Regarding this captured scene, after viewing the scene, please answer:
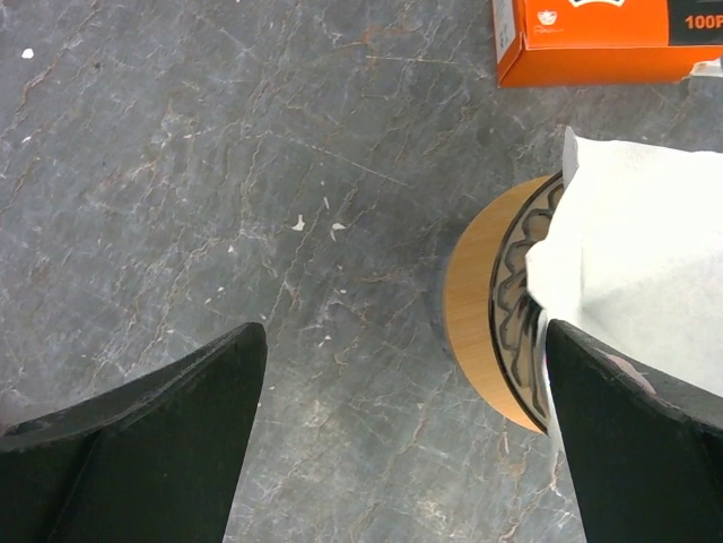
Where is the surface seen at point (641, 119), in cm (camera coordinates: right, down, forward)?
(19.6, -10.7, 32.4)

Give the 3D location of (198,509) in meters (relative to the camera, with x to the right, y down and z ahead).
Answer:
(-0.034, 0.050, 0.105)

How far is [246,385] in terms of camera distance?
134 mm

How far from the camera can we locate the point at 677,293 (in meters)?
0.136

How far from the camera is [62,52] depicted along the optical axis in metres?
0.331

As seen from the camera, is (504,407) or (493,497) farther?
(493,497)

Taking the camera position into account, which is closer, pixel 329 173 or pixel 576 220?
pixel 576 220

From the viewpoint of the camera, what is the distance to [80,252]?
32.5 centimetres

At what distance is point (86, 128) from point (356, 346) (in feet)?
0.729

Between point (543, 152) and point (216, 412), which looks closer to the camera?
point (216, 412)

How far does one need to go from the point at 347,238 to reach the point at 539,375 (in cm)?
19.7

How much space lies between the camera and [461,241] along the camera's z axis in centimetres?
21.6

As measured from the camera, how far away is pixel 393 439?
316 millimetres

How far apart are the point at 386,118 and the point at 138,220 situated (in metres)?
0.173

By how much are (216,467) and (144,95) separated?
0.945ft

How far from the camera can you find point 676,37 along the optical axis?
10.67 inches

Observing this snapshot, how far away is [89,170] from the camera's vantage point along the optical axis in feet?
1.074

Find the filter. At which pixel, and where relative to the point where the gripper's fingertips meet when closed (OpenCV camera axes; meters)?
[703,283], offset (0.088, -0.016, -0.014)
